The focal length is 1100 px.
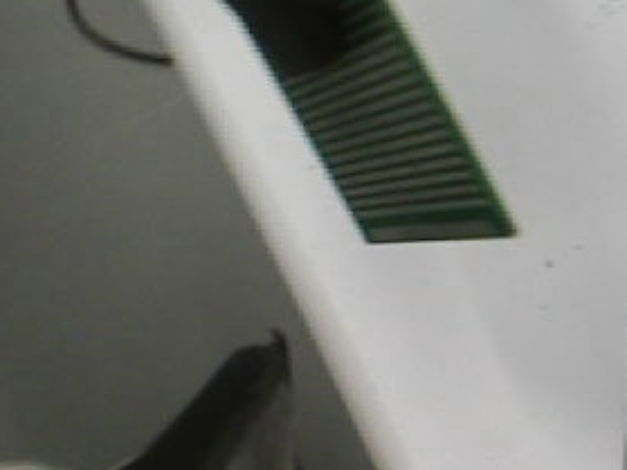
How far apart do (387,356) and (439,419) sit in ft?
0.07

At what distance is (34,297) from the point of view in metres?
1.27

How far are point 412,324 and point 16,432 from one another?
0.98 metres

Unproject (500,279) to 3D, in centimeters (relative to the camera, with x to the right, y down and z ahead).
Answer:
(5.1, 1.2, 30.0)

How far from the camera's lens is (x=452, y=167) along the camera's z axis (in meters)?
0.18

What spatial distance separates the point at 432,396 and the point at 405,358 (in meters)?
0.01

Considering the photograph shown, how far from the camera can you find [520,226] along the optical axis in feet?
1.00

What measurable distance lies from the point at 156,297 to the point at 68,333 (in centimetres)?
9.8

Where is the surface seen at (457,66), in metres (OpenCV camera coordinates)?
(0.044, -0.051, 0.334)

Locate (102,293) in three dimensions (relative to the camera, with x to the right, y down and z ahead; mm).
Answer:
(-228, 61, 1257)

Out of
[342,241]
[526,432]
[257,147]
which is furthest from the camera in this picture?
[257,147]

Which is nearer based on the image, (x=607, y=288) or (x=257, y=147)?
(x=607, y=288)

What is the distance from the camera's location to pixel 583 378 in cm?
28.3

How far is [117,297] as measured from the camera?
4.098 feet

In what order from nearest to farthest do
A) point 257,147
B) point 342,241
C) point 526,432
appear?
point 526,432 < point 342,241 < point 257,147

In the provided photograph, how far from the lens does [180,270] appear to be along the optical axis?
1245 millimetres

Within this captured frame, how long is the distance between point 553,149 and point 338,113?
5.12 inches

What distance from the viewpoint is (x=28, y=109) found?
4.579 ft

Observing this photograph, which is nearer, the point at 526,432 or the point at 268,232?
the point at 526,432

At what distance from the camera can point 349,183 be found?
0.21 metres

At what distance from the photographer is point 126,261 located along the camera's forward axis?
126.7 centimetres

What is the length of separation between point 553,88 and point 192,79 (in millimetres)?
115
